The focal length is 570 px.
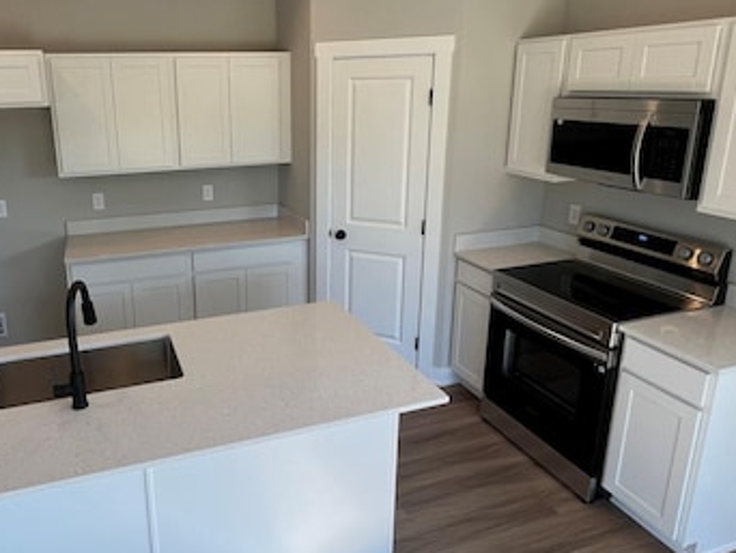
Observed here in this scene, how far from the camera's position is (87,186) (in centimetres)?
365

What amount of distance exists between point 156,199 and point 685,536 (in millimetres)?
3414

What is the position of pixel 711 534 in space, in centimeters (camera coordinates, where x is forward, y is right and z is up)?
(268, 132, -102)

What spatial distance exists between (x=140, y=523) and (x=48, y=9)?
10.4 ft

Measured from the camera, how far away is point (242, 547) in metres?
2.09

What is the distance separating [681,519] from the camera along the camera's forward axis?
8.44 ft

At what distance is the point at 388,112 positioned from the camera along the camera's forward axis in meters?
3.34

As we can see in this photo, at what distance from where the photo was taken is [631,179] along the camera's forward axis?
272 centimetres

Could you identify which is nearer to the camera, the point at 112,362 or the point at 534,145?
the point at 112,362

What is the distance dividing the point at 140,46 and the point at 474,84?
2.19 m

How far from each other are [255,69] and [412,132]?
1154mm

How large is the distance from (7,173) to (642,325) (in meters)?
3.70

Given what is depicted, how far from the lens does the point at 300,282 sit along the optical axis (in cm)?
392

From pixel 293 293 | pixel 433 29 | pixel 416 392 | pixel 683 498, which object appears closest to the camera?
pixel 416 392

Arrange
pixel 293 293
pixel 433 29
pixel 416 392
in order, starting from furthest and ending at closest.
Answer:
pixel 293 293
pixel 433 29
pixel 416 392

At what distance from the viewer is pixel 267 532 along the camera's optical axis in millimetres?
2118

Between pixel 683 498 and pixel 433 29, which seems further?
pixel 433 29

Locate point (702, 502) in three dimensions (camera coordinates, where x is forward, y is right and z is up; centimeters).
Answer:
(256, 124, -85)

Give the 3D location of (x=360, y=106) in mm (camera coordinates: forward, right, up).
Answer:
(3373, -73, 1022)

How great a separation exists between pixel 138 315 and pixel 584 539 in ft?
8.66

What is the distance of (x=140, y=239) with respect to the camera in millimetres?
3627

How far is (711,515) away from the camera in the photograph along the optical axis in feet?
8.61

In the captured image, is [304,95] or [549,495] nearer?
[549,495]
